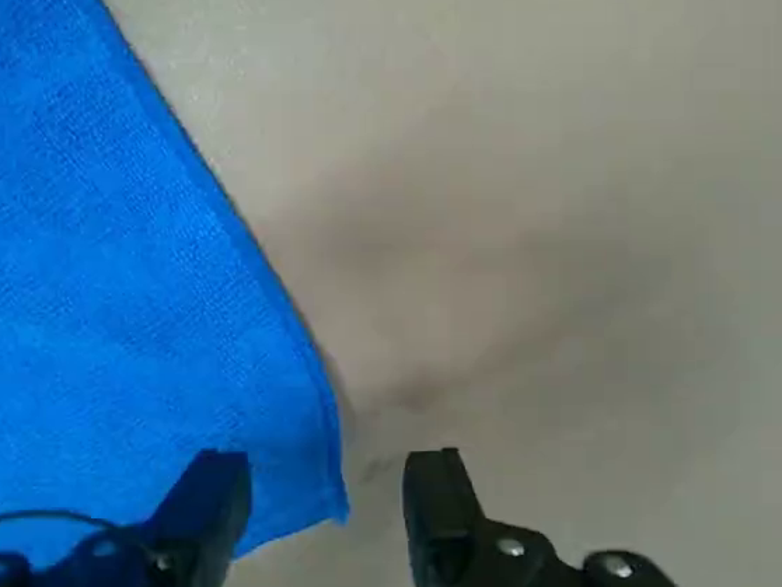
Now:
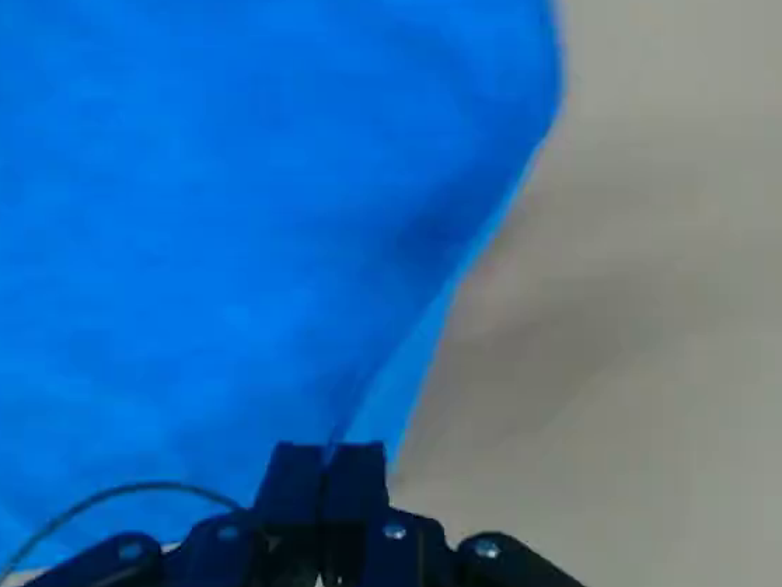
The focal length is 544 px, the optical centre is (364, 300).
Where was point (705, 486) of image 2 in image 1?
[542, 513]
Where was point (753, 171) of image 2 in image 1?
[421, 23]
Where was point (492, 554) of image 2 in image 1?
on the gripper
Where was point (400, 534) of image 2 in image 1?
on the gripper
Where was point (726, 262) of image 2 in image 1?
[438, 172]
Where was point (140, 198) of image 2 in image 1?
out of view
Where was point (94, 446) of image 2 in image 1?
out of view
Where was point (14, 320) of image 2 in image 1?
out of view
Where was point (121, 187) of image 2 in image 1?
out of view
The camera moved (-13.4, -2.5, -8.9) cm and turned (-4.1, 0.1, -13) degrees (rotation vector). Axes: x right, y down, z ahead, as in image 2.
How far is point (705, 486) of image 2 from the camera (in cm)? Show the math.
Same point in image 1: (542, 513)
Lens distortion: small
Corrected for the turn = (542, 513) rotated by (4.1, -0.1, 13) degrees = (489, 503)
Shift in x = 489 - 705 = -216 px
Pixels from centre = 489 - 364 = 125 px
Depth = (focal length · move right - pixels from centre · move ahead) / shift = (544 · (-13.4) - 125 · (-8.9)) / (-216) = (-7289.6 - (-1112.5)) / (-216) = -6177.1 / (-216) = 28.6 cm
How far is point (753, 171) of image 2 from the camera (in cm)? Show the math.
Same point in image 1: (421, 23)
Lens distortion: small
Corrected for the turn = (421, 23) rotated by (4.1, -0.1, 13) degrees = (490, -7)
Shift in x = 490 - 753 = -263 px
Pixels from centre = 490 - 364 = 126 px
Depth = (focal length · move right - pixels from centre · move ahead) / shift = (544 · (-13.4) - 126 · (-8.9)) / (-263) = (-7289.6 - (-1121.4)) / (-263) = -6168.2 / (-263) = 23.5 cm
